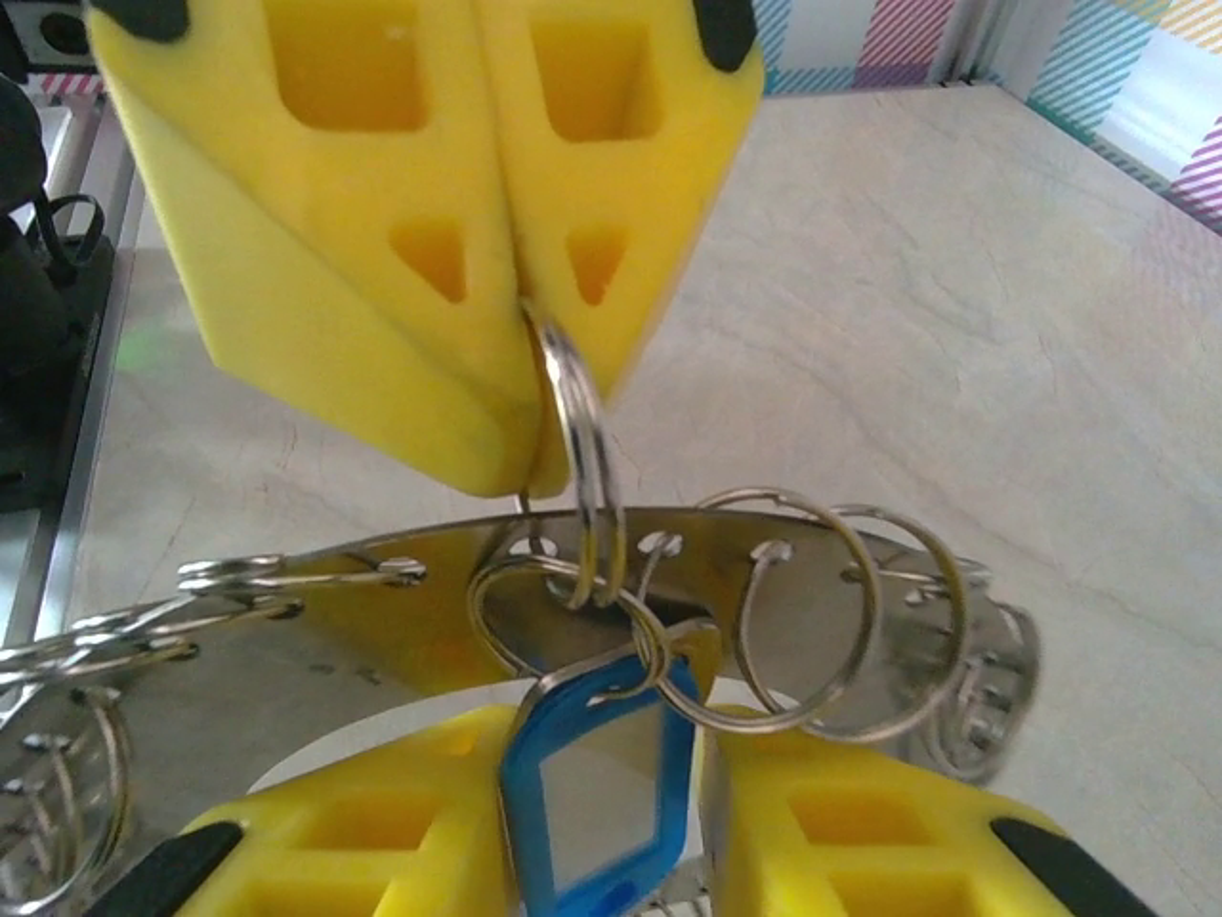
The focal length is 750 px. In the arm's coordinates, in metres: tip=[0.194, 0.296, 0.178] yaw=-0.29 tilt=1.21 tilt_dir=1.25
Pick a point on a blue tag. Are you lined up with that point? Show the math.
Blue tag: at (596, 788)
Spot straight below the gripper: (614, 744)
Error right in the picture ≈ -0.002 m
Error up in the picture ≈ -0.007 m
Picture right, in the arm's axes = (cos(yaw), sin(yaw)) = (cos(-0.29), sin(-0.29)) = (0.958, -0.286)
Picture up, in the arm's axes = (-sin(yaw), cos(yaw)) = (0.286, 0.958)
Move = error right × picture right + error up × picture up = -0.002 × (0.958, -0.286) + (-0.007) × (0.286, 0.958) = (-0.004, -0.006) m
Target = tip + move = (0.194, 0.296) + (-0.004, -0.006) = (0.190, 0.290) m
Distance to move = √((-0.004)² + (-0.006)²) = 0.007 m
Lined up (within 0.02 m)? 0.007 < 0.02, so yes
